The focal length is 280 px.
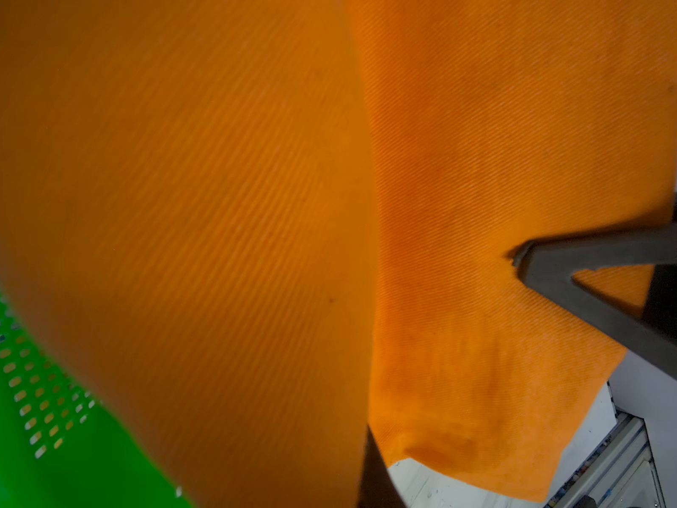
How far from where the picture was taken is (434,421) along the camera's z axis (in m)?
0.14

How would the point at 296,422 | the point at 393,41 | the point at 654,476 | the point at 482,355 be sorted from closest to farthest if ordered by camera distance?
the point at 296,422, the point at 393,41, the point at 482,355, the point at 654,476

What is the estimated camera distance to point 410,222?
0.376 feet

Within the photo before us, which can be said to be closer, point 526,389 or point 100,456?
point 526,389

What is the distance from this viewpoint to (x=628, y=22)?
9.3 cm

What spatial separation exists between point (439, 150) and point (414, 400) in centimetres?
10.4

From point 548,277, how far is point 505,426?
7.3cm

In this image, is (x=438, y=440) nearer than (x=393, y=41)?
No

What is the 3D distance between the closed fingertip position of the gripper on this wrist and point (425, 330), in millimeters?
57

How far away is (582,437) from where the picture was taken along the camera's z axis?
50.1 centimetres

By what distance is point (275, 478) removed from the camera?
5.9 centimetres

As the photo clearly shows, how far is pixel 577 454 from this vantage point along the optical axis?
49.4cm

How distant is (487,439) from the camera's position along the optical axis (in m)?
0.14

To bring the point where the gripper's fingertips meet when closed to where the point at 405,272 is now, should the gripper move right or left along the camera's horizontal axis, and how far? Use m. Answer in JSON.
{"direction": "right", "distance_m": 0.034}

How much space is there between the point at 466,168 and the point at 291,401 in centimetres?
9.4

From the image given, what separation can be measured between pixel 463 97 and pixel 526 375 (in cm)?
10.8

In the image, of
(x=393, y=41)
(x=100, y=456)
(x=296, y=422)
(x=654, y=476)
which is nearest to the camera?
(x=296, y=422)

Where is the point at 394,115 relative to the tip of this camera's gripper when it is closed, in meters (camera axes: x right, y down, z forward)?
(0.026, -0.095, 0.006)

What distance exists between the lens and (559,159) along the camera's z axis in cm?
10.7

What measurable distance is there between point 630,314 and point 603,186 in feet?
0.15

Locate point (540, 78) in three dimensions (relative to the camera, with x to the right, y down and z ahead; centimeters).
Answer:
(6.7, -5.5, 9.9)

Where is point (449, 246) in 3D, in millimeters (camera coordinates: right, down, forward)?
(43, -3, 114)

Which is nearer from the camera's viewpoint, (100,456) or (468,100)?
(468,100)

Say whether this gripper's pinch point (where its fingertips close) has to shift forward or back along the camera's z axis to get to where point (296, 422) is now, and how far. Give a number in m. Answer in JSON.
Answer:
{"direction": "back", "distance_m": 0.032}

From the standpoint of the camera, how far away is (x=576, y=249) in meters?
0.11

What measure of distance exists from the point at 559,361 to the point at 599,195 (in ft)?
0.21

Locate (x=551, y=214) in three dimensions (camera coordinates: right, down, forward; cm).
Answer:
(7.5, -1.3, 10.7)
